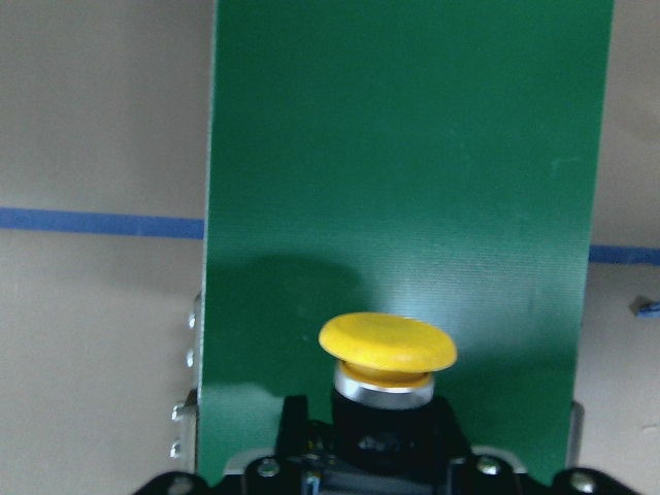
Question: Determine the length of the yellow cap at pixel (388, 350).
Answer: 4.1 centimeters

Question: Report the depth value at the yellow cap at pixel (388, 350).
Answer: 13.4 centimeters

